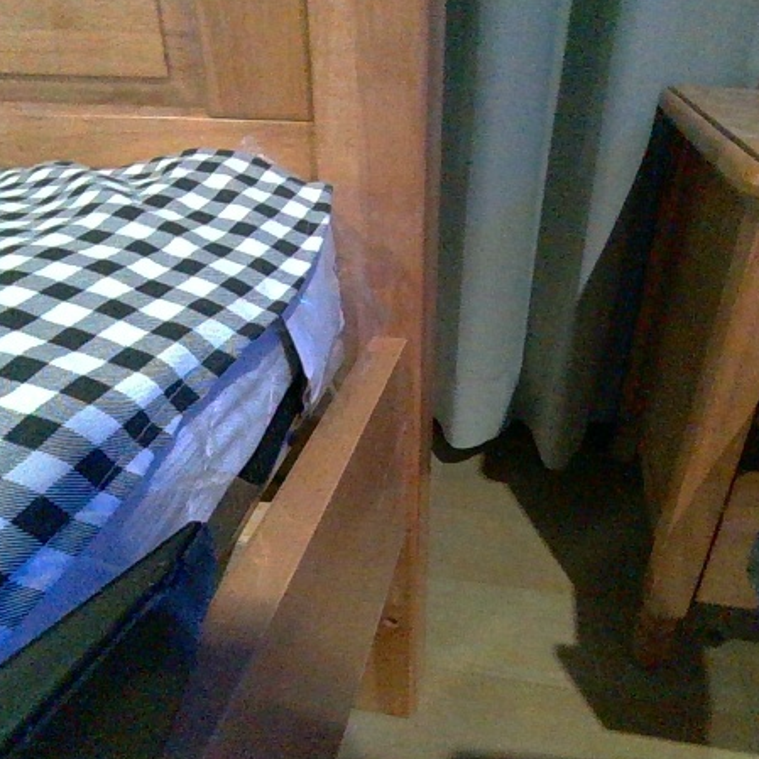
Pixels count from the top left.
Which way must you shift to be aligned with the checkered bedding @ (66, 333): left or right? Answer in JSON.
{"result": "left"}
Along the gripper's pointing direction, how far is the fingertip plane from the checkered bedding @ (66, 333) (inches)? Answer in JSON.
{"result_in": 4.4}
